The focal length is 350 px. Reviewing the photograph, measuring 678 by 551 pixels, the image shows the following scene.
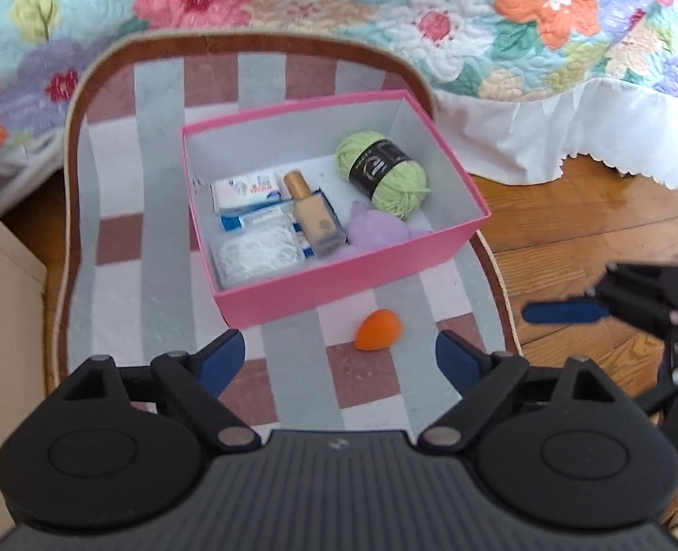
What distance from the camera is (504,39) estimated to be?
12.91 inches

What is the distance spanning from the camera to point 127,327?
34.0 centimetres

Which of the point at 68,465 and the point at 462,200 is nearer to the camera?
the point at 68,465

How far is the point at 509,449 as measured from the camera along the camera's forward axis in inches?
2.19

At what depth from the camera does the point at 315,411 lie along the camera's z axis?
341 millimetres

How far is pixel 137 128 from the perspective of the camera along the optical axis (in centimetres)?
35.8

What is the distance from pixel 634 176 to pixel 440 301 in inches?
30.09

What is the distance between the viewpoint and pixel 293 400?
0.342m

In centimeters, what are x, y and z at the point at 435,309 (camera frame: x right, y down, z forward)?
(11.6, 4.1, 41.1)

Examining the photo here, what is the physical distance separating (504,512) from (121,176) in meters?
0.492

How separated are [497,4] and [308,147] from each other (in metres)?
0.311

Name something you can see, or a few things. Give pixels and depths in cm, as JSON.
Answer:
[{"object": "foundation bottle", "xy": [312, 219], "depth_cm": 38.0}, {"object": "floral quilt", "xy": [474, 24], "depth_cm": 32.2}, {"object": "checked mat", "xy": [286, 377], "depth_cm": 35.1}, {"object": "pink box", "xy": [347, 283], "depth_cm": 35.0}, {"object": "lilac cloth", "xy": [376, 233], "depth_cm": 39.1}, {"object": "orange makeup sponge", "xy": [377, 330], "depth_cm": 35.6}]

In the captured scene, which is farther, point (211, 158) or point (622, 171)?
point (622, 171)

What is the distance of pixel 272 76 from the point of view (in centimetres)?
40.0

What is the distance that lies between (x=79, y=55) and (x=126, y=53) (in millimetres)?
62

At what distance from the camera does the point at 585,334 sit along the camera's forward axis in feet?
1.435

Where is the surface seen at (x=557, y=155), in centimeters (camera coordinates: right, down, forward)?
(39.2, -20.8, 51.3)

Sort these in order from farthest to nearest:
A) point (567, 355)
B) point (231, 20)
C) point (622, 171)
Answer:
point (622, 171) → point (567, 355) → point (231, 20)
